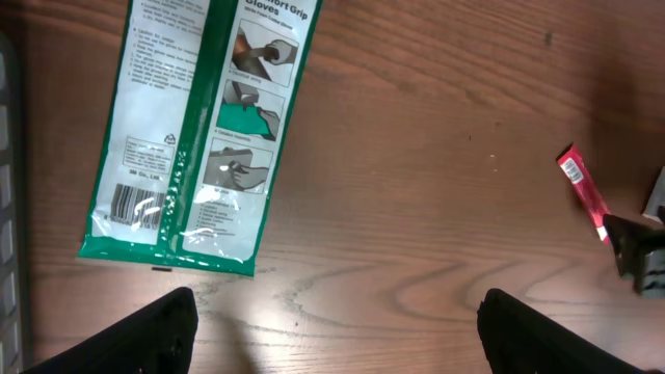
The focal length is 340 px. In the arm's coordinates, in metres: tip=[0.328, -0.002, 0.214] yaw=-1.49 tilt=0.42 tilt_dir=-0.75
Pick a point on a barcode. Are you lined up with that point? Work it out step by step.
Barcode: pixel (137, 203)
Spot straight below the gripper: (257, 185)
Offset right in the picture ≈ -0.093 m
Offset up in the picture ≈ -0.012 m
Picture right, in the arm's axes = (cos(yaw), sin(yaw)) = (cos(-1.49), sin(-1.49)) = (0.081, -0.997)
Picture up, in the arm's axes = (-sin(yaw), cos(yaw)) = (0.997, 0.081)
Move = offset right * picture right + offset up * picture up = -0.093 * (0.081, -0.997) + (-0.012) * (0.997, 0.081) = (-0.019, 0.092) m
Target = tip + move = (0.328, -0.002) + (-0.019, 0.092) = (0.309, 0.090) m
Distance to move = sqrt((-0.019)^2 + 0.092^2) = 0.094 m
Lined up (within 0.02 m)? 0.094 >= 0.02, so no
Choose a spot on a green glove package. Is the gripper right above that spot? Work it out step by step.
Green glove package: pixel (213, 57)
Spot straight below the gripper: (257, 185)
Offset right in the picture ≈ -0.031 m
Offset up in the picture ≈ 0.102 m
Picture right, in the arm's axes = (cos(yaw), sin(yaw)) = (cos(-1.49), sin(-1.49)) = (0.081, -0.997)
Picture up, in the arm's axes = (-sin(yaw), cos(yaw)) = (0.997, 0.081)
Move = offset right * picture right + offset up * picture up = -0.031 * (0.081, -0.997) + 0.102 * (0.997, 0.081) = (0.099, 0.039) m
Target = tip + move = (0.328, -0.002) + (0.099, 0.039) = (0.427, 0.037) m
Distance to move = sqrt(0.099^2 + 0.039^2) = 0.106 m
Lined up (within 0.02 m)? 0.106 >= 0.02, so no
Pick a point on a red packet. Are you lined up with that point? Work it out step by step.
Red packet: pixel (572, 162)
Spot straight below the gripper: (257, 185)
Offset right in the picture ≈ 0.379 m
Offset up in the picture ≈ 0.010 m
Picture right, in the arm's axes = (cos(yaw), sin(yaw)) = (cos(-1.49), sin(-1.49)) = (0.081, -0.997)
Picture up, in the arm's axes = (-sin(yaw), cos(yaw)) = (0.997, 0.081)
Move = offset right * picture right + offset up * picture up = 0.379 * (0.081, -0.997) + 0.010 * (0.997, 0.081) = (0.041, -0.377) m
Target = tip + move = (0.328, -0.002) + (0.041, -0.377) = (0.369, -0.379) m
Distance to move = sqrt(0.041^2 + (-0.377)^2) = 0.379 m
Lined up (within 0.02 m)? 0.379 >= 0.02, so no
